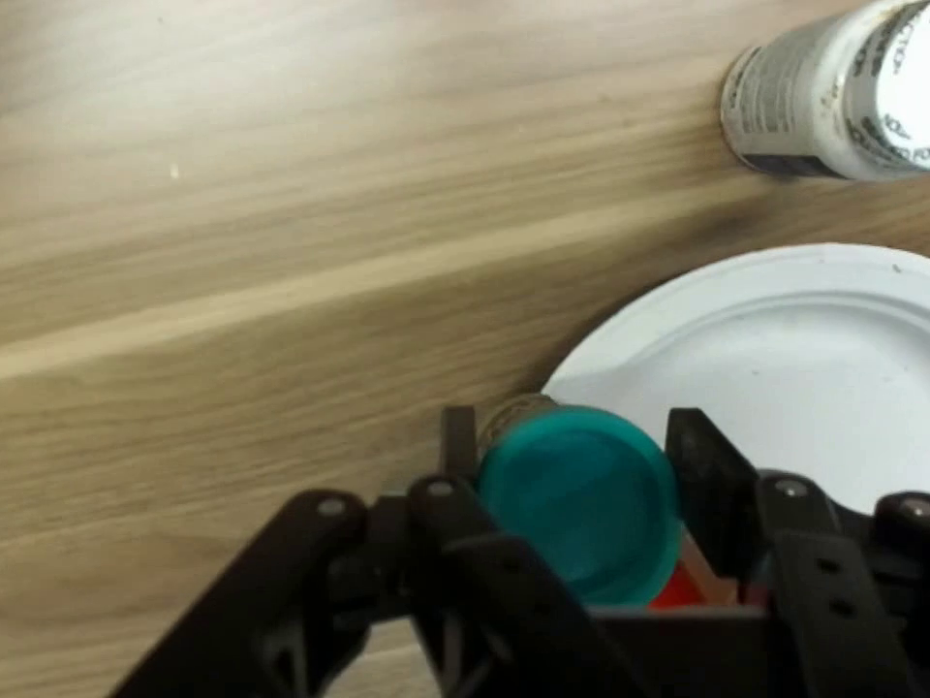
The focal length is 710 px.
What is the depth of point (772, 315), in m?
0.257
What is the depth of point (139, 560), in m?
0.286
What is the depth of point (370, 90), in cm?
23.9
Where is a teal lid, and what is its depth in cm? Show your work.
Pixel: (577, 491)
Edge pixels: (514, 425), (672, 572)
Apparent size = √((672 - 514)² + (572 - 425)²) = 216 px
Real size ≈ 4.9 cm
Distance = focal length × real size / apparent size = 710 × 4.9 / 216 = 16.1 cm
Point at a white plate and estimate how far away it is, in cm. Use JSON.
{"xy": [865, 366], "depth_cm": 26.8}
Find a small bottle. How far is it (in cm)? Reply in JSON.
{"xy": [891, 93], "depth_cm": 16.3}
